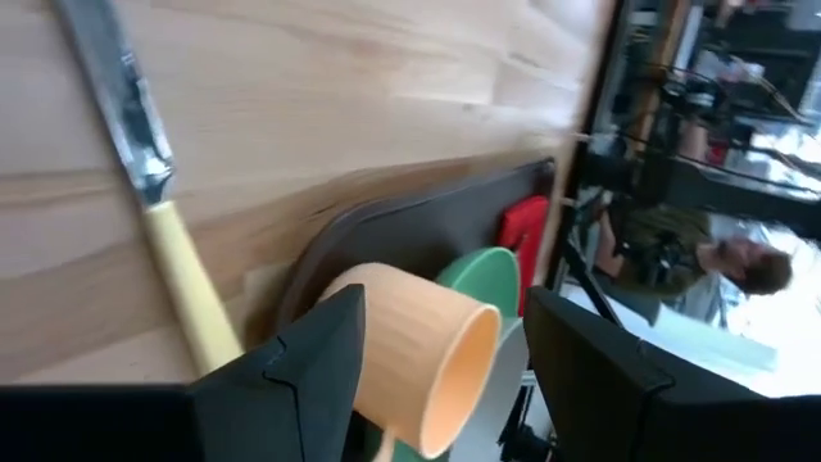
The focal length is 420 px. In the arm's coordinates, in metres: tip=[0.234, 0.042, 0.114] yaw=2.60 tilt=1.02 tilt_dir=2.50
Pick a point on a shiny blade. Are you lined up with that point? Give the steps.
Shiny blade: at (118, 82)
Spot straight below the gripper: (186, 216)
Error right in the image: about -0.013 m
Error up in the image: about 0.052 m
Image right, in the arm's axes = (cos(yaw), sin(yaw)) = (cos(2.60), sin(2.60)) = (-0.857, 0.516)
Image up, in the arm's axes = (-sin(yaw), cos(yaw)) = (-0.516, -0.857)
Move = error right * image right + error up * image up = -0.013 * (-0.857, 0.516) + 0.052 * (-0.516, -0.857) = (-0.016, -0.051) m
Target = tip + move = (0.234, 0.042) + (-0.016, -0.051) = (0.218, -0.009) m
Distance to move = sqrt((-0.016)^2 + (-0.051)^2) = 0.053 m
Lined up (within 0.02 m)? 0.053 >= 0.02, so no
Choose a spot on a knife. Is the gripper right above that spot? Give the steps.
Knife: at (107, 57)
Spot straight below the gripper: (186, 216)
Error right in the image: about -0.014 m
Error up in the image: about 0.059 m
Image right, in the arm's axes = (cos(yaw), sin(yaw)) = (cos(2.60), sin(2.60)) = (-0.857, 0.516)
Image up, in the arm's axes = (-sin(yaw), cos(yaw)) = (-0.516, -0.857)
Move = error right * image right + error up * image up = -0.014 * (-0.857, 0.516) + 0.059 * (-0.516, -0.857) = (-0.018, -0.058) m
Target = tip + move = (0.234, 0.042) + (-0.018, -0.058) = (0.216, -0.016) m
Distance to move = sqrt((-0.018)^2 + (-0.058)^2) = 0.061 m
Lined up (within 0.02 m)? 0.061 >= 0.02, so no
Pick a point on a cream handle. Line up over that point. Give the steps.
Cream handle: at (214, 347)
Spot straight below the gripper: (186, 216)
Error right in the image: about -0.007 m (as if seen from straight overhead; perspective puts the point's pixel right of the landing spot)
Error up in the image: about -0.057 m
Image right, in the arm's axes = (cos(yaw), sin(yaw)) = (cos(2.60), sin(2.60)) = (-0.857, 0.516)
Image up, in the arm's axes = (-sin(yaw), cos(yaw)) = (-0.516, -0.857)
Move = error right * image right + error up * image up = -0.007 * (-0.857, 0.516) + (-0.057) * (-0.516, -0.857) = (0.035, 0.045) m
Target = tip + move = (0.234, 0.042) + (0.035, 0.045) = (0.269, 0.087) m
Distance to move = sqrt(0.035^2 + 0.045^2) = 0.057 m
Lined up before moving (within 0.02 m)? 0.057 >= 0.02, so no
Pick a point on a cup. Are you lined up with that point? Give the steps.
Cup: at (431, 329)
Spot straight below the gripper: (186, 216)
Error right in the image: about 0.061 m
Error up in the image: about -0.063 m
Image right, in the arm's axes = (cos(yaw), sin(yaw)) = (cos(2.60), sin(2.60)) = (-0.857, 0.516)
Image up, in the arm's axes = (-sin(yaw), cos(yaw)) = (-0.516, -0.857)
Move = error right * image right + error up * image up = 0.061 * (-0.857, 0.516) + (-0.063) * (-0.516, -0.857) = (-0.020, 0.085) m
Target = tip + move = (0.234, 0.042) + (-0.020, 0.085) = (0.214, 0.127) m
Distance to move = sqrt((-0.020)^2 + 0.085^2) = 0.087 m
Lined up (within 0.02 m)? 0.087 >= 0.02, so no
